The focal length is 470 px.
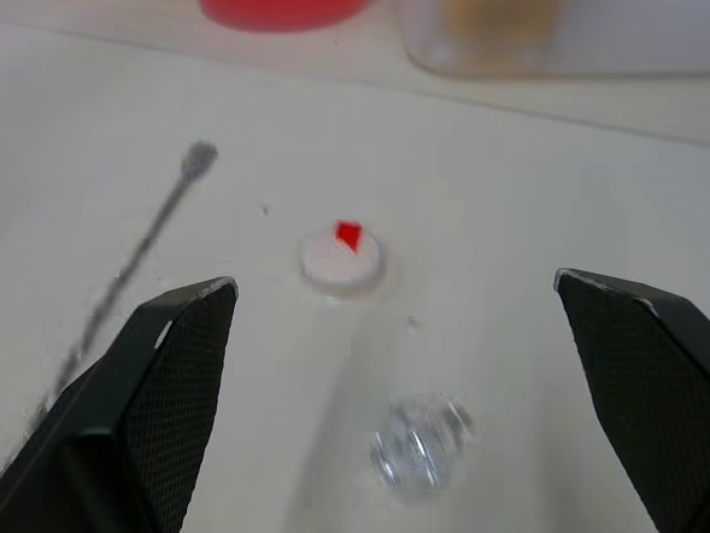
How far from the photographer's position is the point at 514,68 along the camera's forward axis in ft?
1.05

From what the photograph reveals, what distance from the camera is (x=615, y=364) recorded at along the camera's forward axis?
81 mm

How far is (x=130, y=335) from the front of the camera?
69 mm

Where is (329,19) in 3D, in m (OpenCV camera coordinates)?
(-0.022, -0.211, 0.399)

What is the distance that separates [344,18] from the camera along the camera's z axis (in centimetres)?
40.8

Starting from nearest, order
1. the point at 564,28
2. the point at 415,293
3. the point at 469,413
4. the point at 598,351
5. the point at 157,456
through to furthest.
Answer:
1. the point at 157,456
2. the point at 598,351
3. the point at 469,413
4. the point at 415,293
5. the point at 564,28

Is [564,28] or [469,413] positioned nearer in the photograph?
[469,413]

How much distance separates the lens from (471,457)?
0.509 feet

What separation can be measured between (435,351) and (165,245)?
136 mm

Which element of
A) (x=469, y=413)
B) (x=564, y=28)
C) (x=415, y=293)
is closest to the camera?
(x=469, y=413)

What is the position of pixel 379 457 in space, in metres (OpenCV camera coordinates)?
(0.008, 0.065, 0.162)

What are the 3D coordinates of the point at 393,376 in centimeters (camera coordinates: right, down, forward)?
(1.5, 4.2, 18.3)

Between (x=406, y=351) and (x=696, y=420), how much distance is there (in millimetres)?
129

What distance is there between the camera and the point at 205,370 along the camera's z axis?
0.08m

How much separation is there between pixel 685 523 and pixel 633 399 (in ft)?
0.06

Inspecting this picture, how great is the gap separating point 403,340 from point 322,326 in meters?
0.03

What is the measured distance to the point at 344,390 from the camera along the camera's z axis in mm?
179

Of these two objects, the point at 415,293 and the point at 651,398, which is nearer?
the point at 651,398

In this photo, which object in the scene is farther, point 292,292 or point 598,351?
point 292,292

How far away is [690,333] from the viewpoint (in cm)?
6.8

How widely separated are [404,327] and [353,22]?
325 millimetres

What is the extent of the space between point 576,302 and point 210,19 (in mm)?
436

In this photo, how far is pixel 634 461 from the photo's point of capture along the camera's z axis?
76 millimetres
